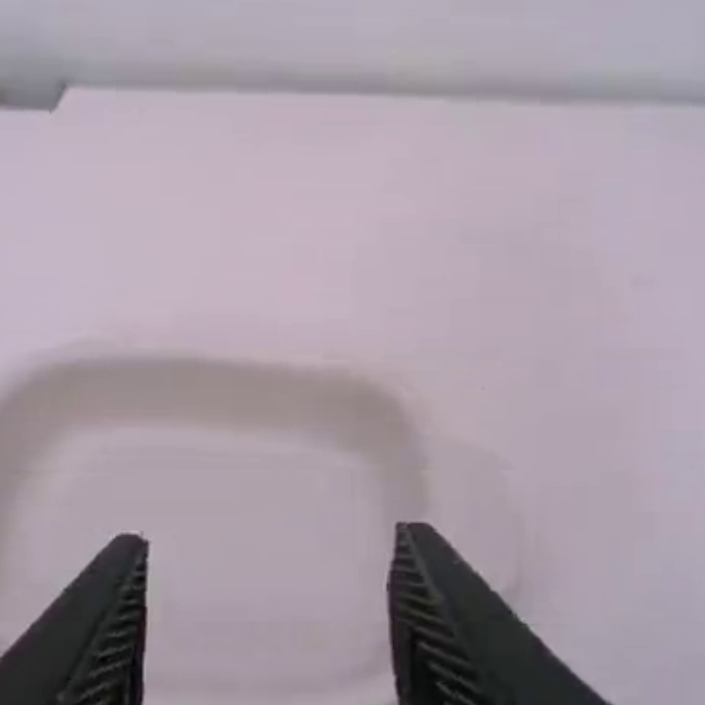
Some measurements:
the depth at the white dish at (192, 383)?
13.1 in
Does the end effector need a leftward or rightward shift to align with the white dish at (192, 383)?
Left
